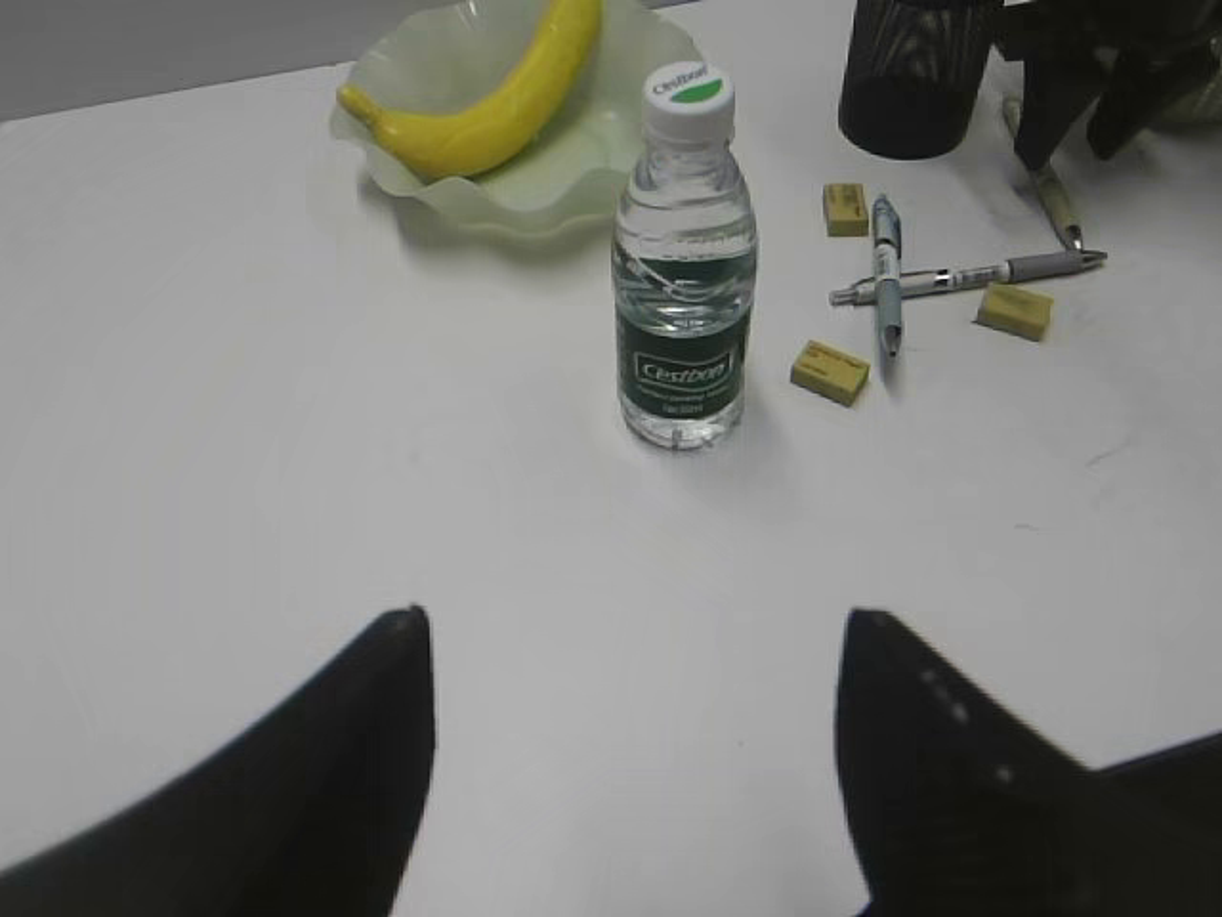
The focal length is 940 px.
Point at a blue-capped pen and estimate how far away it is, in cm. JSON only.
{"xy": [888, 319], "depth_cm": 44.2}
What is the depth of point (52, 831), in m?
0.341
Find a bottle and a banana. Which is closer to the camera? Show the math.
Bottle: at (684, 220), depth ≈ 34.1 cm
Banana: at (468, 142), depth ≈ 54.5 cm
Comparison: 34.1 < 54.5
Closer to the camera: bottle
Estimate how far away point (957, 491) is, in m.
0.414
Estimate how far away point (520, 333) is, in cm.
48.7
